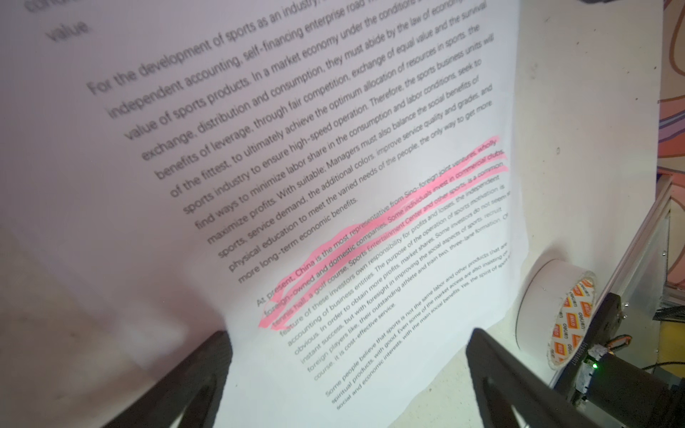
Prompt: Tell me the gap between the fingertips and the tape roll. I need it in centimeters. Leave out the unit.
Response: 20.2

